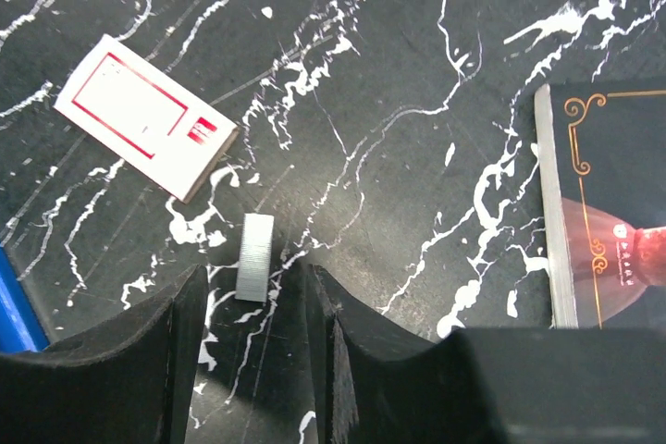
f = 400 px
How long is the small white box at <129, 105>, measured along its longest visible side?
7.0 cm
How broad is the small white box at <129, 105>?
3.8 cm
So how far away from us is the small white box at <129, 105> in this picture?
16.6 cm
